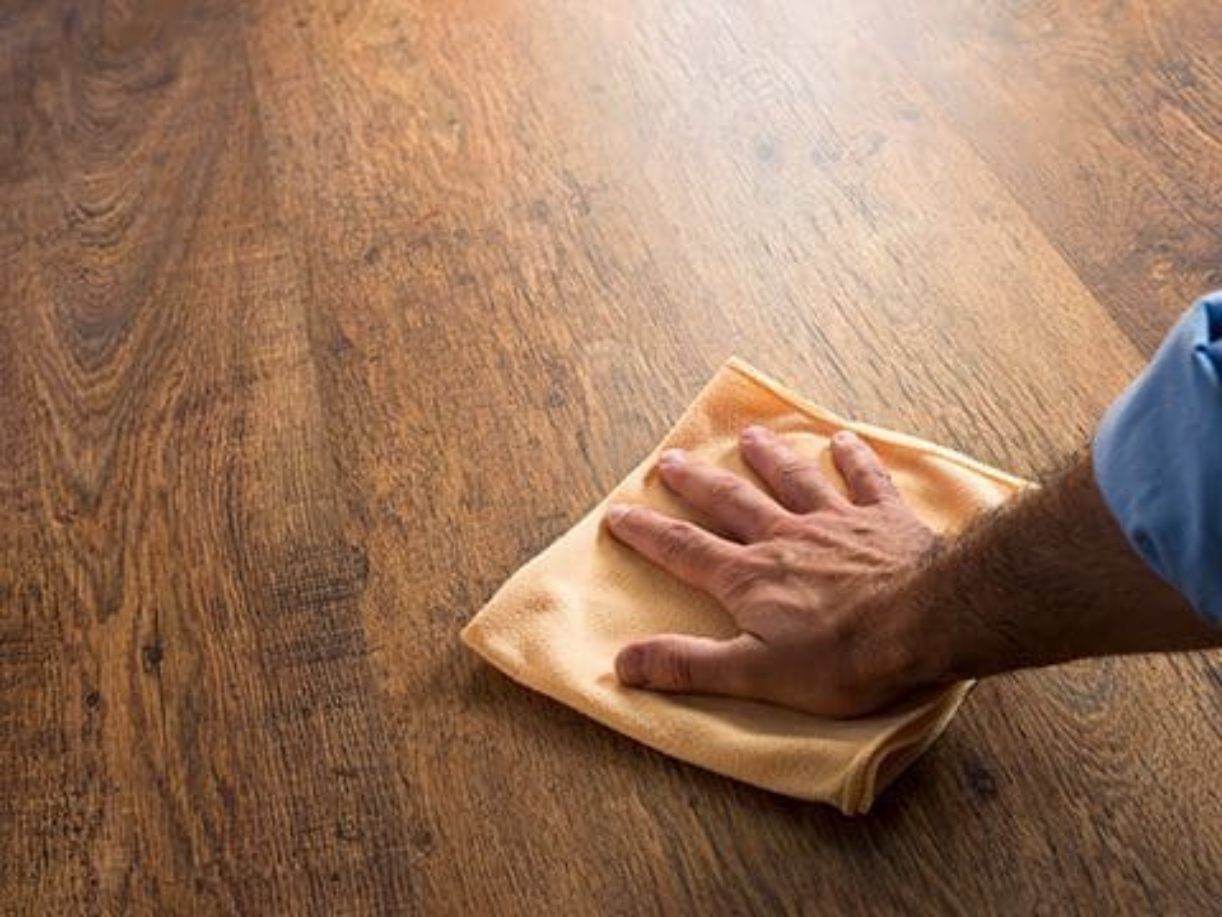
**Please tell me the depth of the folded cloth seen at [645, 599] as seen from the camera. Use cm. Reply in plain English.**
About 128 cm.

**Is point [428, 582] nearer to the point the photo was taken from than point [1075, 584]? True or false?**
False.

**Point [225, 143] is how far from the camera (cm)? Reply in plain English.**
It's 164 cm away.

